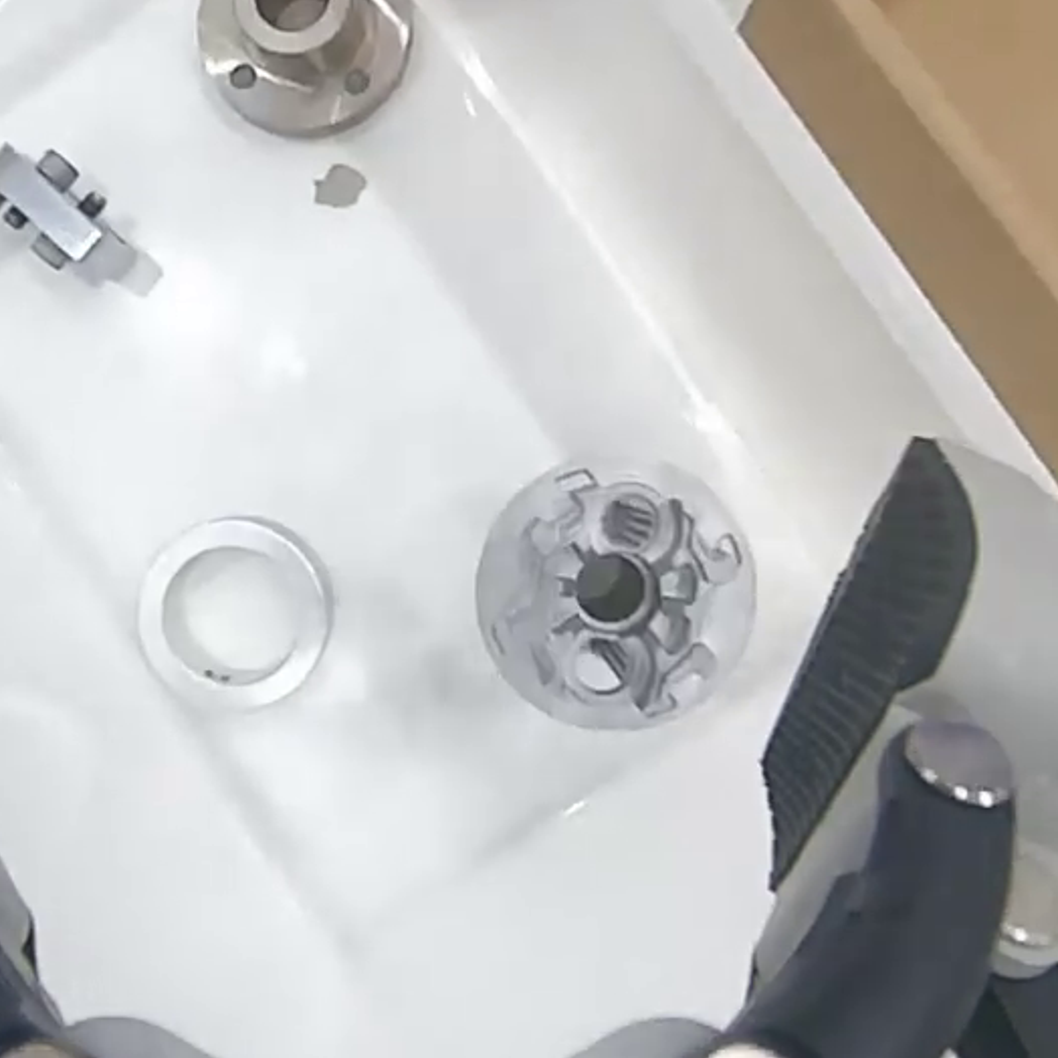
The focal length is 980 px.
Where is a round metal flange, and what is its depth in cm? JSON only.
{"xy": [309, 9], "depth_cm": 25.0}
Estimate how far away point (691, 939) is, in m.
0.256
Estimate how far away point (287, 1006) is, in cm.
26.1
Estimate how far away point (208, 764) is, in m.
0.262
